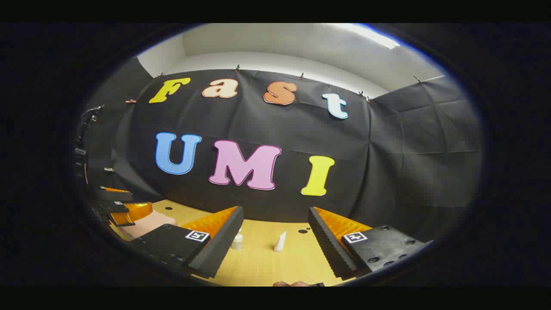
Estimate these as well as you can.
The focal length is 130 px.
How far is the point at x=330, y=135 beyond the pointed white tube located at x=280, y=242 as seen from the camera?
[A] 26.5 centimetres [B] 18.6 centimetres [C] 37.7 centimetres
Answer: [A]
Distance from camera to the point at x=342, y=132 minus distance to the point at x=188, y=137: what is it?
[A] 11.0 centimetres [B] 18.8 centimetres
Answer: [A]
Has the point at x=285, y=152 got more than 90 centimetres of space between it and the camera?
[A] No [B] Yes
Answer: [A]
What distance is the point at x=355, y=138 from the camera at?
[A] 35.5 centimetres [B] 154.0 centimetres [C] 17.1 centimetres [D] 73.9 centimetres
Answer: [D]
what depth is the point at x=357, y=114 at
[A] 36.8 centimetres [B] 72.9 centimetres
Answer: [B]
